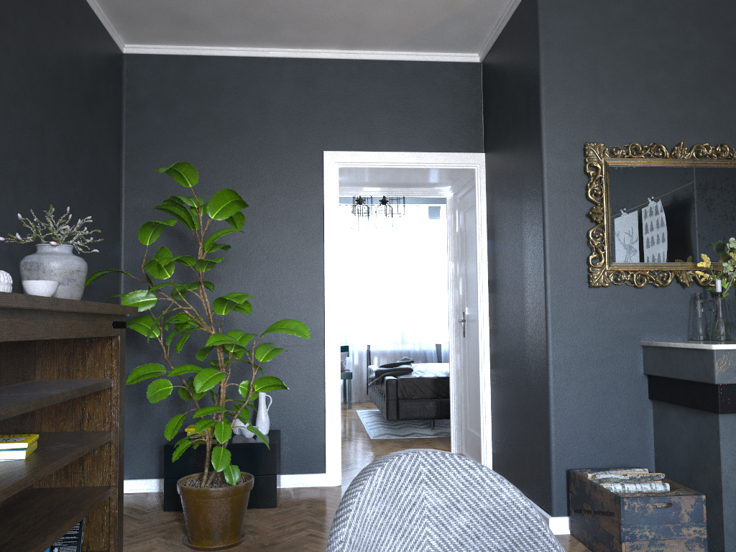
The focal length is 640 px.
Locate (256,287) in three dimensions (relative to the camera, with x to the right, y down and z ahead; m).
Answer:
(-0.76, 0.01, 4.34)

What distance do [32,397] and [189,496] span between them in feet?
3.79

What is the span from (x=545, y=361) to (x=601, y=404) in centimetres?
36

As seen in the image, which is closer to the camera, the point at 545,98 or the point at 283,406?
the point at 545,98

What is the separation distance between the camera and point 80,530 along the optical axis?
2.72 m

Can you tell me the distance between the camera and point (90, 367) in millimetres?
2866

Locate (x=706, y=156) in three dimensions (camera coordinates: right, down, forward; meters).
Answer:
(1.84, -0.71, 3.47)

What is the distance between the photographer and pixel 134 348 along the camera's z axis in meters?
4.24

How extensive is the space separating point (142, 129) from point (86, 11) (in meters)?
0.86

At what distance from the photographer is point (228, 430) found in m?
3.12

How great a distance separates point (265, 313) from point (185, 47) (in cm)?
191

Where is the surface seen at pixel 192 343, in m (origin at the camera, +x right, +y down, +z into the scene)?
(-1.18, 0.39, 4.28)

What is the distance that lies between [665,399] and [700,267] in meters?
0.75

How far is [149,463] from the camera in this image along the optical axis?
4204 mm

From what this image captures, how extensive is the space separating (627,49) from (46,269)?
10.1ft

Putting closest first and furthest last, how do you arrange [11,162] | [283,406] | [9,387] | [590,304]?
[9,387], [11,162], [590,304], [283,406]

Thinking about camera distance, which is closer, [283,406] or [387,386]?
[283,406]

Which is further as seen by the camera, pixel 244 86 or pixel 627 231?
pixel 244 86

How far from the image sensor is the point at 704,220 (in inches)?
135

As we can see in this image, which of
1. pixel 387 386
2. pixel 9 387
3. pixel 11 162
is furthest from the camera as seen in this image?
pixel 387 386

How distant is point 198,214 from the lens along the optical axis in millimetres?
3359

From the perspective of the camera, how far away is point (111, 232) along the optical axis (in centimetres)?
409

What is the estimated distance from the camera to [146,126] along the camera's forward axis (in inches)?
171
